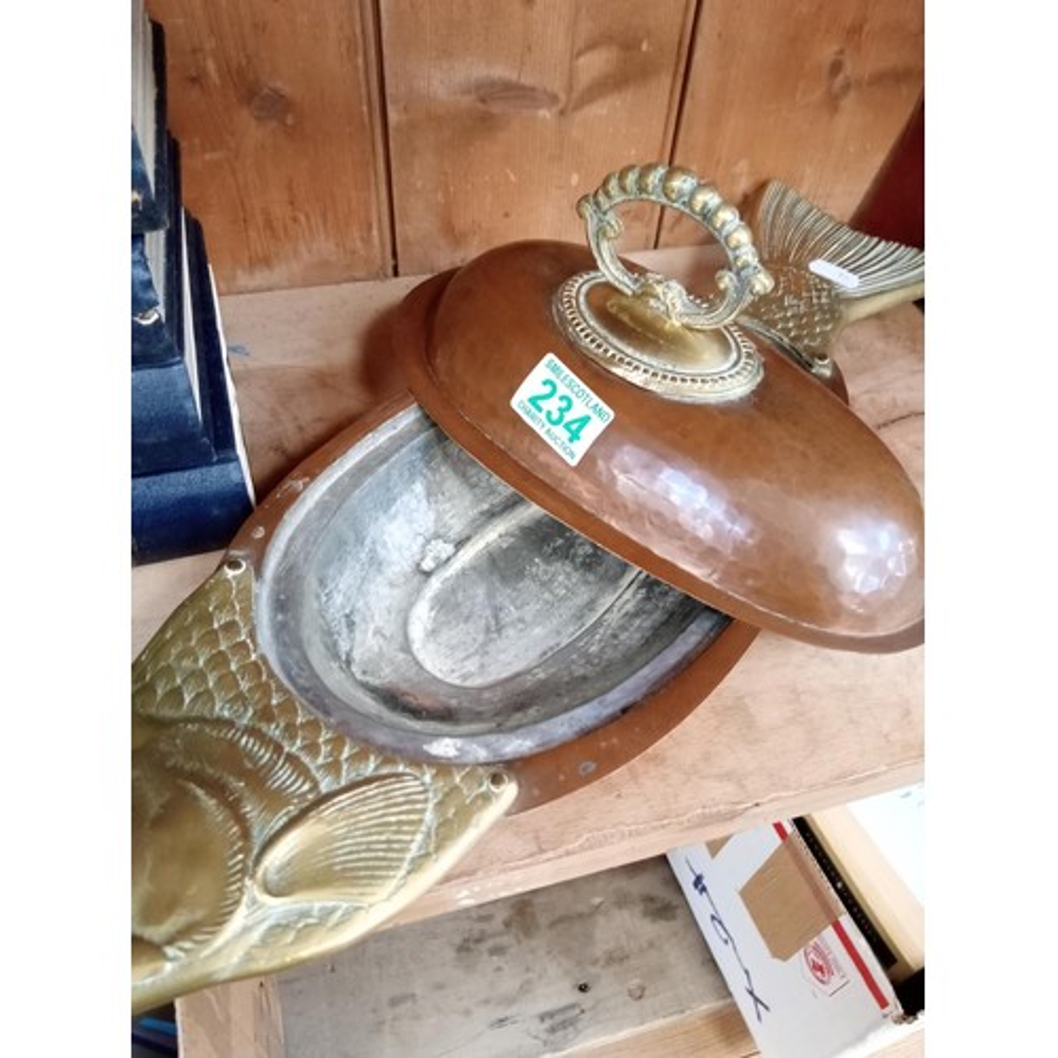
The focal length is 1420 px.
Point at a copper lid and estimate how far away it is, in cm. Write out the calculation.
Pixel: (673, 426)
Endpoints: (449, 274), (919, 608)
Apparent span = sqrt((919 - 449)^2 + (608 - 274)^2) = 577 px
Physical span ≈ 26.0 cm
Depth = focal length * physical span / apparent span = 1420 * 26.0 / 577 = 64.0 cm
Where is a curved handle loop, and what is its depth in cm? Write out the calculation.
Pixel: (695, 208)
Endpoints: (599, 187), (750, 301)
Apparent span = sqrt((750 - 599)^2 + (301 - 187)^2) = 189 px
Physical span ≈ 8.2 cm
Depth = focal length * physical span / apparent span = 1420 * 8.2 / 189 = 61.6 cm
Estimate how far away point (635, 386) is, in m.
0.64
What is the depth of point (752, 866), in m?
0.93
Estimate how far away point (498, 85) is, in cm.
83.1
